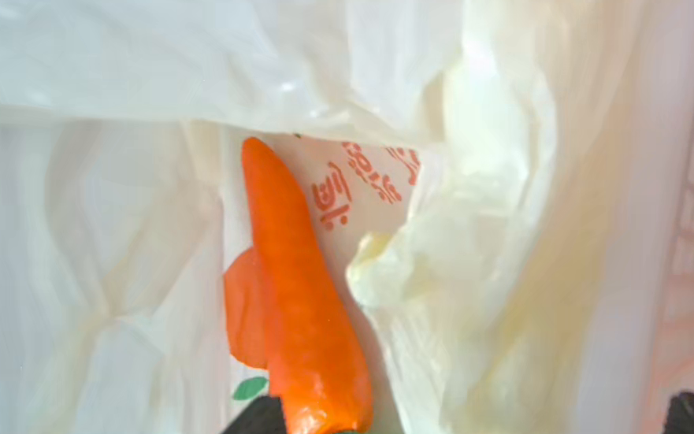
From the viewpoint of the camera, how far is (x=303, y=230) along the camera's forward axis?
26.6 centimetres

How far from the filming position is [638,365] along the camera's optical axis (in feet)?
0.346

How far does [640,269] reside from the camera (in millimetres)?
104

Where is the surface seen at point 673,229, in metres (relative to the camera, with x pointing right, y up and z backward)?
(0.070, -0.003, -0.104)

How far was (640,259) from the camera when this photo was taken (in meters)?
0.104

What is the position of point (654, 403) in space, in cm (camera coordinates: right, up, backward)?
(6.8, -3.9, -11.2)

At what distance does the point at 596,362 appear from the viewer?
108mm

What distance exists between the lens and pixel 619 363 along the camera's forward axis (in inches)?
4.19

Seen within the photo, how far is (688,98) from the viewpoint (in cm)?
9.9

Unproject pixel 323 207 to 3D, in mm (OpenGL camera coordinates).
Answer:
(-9, 6, -274)

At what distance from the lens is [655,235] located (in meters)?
0.103

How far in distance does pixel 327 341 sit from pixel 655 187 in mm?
169

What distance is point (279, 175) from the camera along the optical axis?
27.5cm
